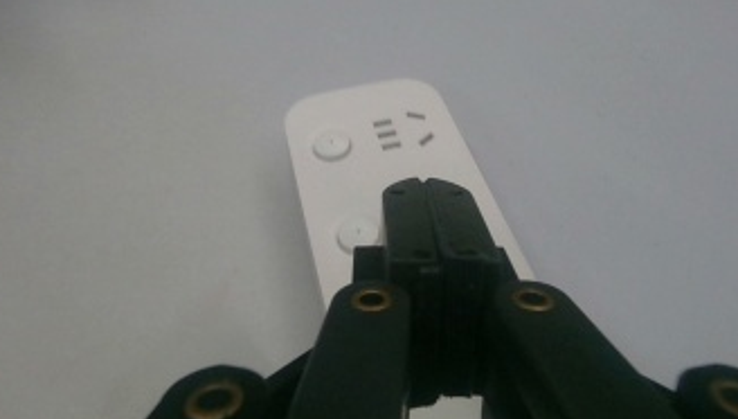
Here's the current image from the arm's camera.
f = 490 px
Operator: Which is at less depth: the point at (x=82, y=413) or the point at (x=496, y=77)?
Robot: point at (x=82, y=413)
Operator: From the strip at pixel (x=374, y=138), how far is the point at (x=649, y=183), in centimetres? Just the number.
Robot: 13.0
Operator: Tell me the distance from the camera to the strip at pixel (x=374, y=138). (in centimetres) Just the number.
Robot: 19.3
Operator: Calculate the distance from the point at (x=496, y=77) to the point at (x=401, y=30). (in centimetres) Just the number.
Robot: 6.5
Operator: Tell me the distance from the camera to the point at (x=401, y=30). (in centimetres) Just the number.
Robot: 28.6
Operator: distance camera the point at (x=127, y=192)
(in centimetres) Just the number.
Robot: 21.6
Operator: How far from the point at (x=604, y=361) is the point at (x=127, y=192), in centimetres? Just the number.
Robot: 20.9
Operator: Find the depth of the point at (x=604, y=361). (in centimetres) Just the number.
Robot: 5.9
